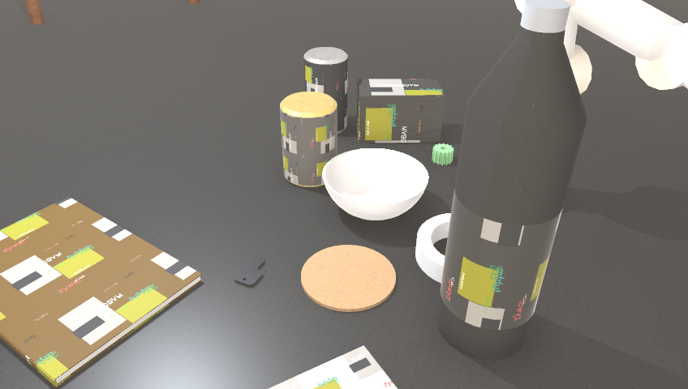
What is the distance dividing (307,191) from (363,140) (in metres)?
0.157

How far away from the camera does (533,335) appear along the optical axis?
54.5 cm

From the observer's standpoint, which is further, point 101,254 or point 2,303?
point 101,254

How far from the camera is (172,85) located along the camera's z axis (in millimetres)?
1041

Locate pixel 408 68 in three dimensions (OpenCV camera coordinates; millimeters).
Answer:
(129, -252, 1124)

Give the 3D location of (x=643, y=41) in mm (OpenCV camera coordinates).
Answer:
(319, -163, 600)

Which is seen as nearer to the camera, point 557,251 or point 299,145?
point 557,251

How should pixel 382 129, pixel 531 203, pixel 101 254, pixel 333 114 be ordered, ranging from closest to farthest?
pixel 531 203
pixel 101 254
pixel 333 114
pixel 382 129

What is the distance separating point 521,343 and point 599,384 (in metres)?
0.072

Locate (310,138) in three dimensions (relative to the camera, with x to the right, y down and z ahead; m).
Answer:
(-0.043, -0.070, 0.713)

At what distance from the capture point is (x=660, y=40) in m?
0.595

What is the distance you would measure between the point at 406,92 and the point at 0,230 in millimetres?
555

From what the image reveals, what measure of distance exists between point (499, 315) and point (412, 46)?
86.0 centimetres

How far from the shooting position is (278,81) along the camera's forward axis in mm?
1062

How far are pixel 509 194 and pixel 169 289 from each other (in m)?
0.355

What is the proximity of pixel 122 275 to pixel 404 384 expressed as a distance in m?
0.316

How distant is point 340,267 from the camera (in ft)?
2.025

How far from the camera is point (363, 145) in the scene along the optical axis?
85.7 centimetres

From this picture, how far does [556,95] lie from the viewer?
1.273 feet

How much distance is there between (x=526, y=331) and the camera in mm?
521

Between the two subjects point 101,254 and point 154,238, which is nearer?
point 101,254

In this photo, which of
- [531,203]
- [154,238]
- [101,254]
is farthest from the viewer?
[154,238]

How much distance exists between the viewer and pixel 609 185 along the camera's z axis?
2.522 feet
